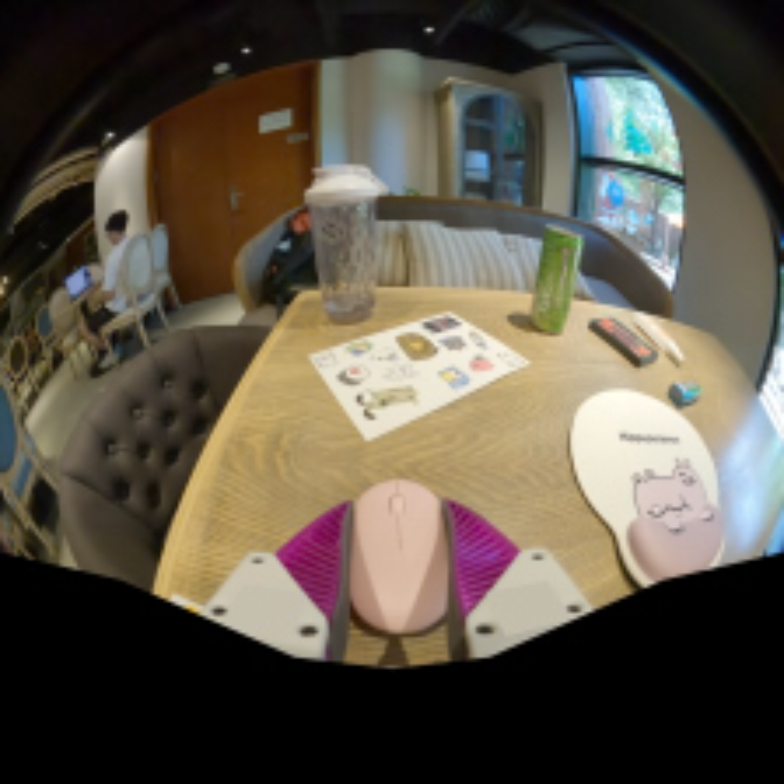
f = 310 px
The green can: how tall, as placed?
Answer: 141 millimeters
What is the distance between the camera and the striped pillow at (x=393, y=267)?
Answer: 1127 millimeters
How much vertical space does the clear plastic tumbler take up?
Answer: 201 millimeters
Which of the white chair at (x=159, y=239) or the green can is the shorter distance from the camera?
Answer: The green can
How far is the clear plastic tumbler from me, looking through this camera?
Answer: 299 millimeters
